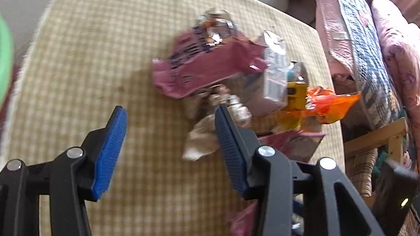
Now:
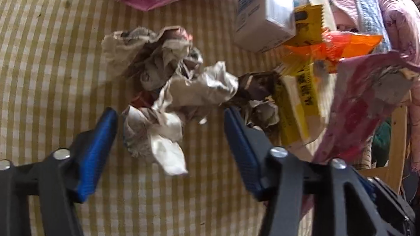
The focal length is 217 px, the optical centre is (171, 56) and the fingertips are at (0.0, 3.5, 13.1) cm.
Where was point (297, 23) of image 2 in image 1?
[288, 96]
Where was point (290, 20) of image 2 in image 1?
[283, 94]
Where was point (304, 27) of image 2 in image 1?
[293, 100]
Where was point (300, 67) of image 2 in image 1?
[293, 125]
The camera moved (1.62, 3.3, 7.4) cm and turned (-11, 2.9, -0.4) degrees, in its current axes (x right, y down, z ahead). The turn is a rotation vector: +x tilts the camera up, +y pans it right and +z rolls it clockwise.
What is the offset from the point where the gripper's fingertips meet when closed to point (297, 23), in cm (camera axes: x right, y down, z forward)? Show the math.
In image 1: (288, 96)
Lens distortion: too large to triangulate
Estimated depth ≈ 17.2 cm
Right of the camera ≈ 11.4 cm
Down from the camera ≈ -3.0 cm
From the fingertips = (right, down, depth) − fingertips = (11.4, -3.0, 17.2) − (0.0, 3.5, 13.1) = (11.4, -6.5, 4.1) cm
Would closing now pinch that exact spot? no
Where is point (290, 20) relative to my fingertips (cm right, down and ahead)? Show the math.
In image 1: (283, 94)
Lens distortion: too large to triangulate
Estimated depth ≈ 17.2 cm
Right of the camera ≈ 10.6 cm
Down from the camera ≈ -3.3 cm
From the fingertips = (right, down, depth) − fingertips = (10.6, -3.3, 17.2) − (0.0, 3.5, 13.1) = (10.6, -6.8, 4.1) cm
Would closing now pinch that exact spot? no
